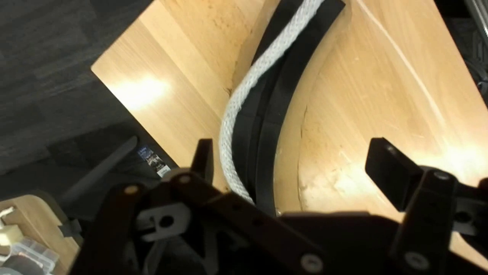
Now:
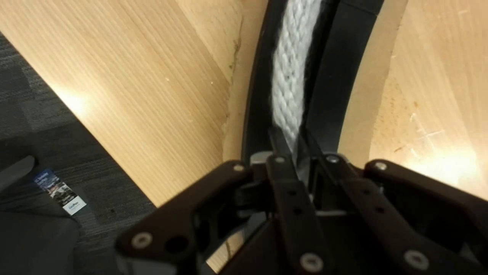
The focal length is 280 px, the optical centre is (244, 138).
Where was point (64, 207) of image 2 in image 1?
[157, 172]
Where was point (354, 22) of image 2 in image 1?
[271, 128]
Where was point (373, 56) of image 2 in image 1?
[290, 136]
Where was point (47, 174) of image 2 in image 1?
[145, 148]
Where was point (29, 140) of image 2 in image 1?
[133, 124]
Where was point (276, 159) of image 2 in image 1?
on the gripper
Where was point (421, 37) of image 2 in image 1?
[339, 110]
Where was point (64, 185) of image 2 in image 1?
[157, 157]
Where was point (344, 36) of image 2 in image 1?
[267, 134]
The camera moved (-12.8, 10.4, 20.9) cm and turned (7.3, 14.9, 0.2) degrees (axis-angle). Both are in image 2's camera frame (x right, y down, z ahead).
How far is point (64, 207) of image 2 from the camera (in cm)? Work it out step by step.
In image 1: (157, 172)
Lens distortion: small
With the camera's turn undone = (157, 172) rotated by (-7.3, -14.9, -0.2) degrees = (64, 217)
Shift in y = 217 - 207 = 10 px
Pixels from centre = 217 - 138 = 79 px
Depth = (focal length × move down - pixels from centre × move ahead) / shift = (280 × 10.4 - 79 × 20.9) / 10 = (2912 - 1651.1) / 10 = 1260.9 / 10 = 126.1 cm
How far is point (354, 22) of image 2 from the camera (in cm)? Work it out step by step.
In image 1: (271, 128)
Lens distortion: small
With the camera's turn undone = (271, 128) rotated by (-7.3, -14.9, -0.2) degrees = (198, 164)
Shift in x = 198 - 354 = -156 px
Pixels from centre = 198 - 244 = -46 px
Depth = (focal length × move right - pixels from centre × move ahead) / shift = (280 × (-12.8) - (-46) × 20.9) / (-156) = (-3584 - (-961.4)) / (-156) = -2622.6 / (-156) = 16.8 cm
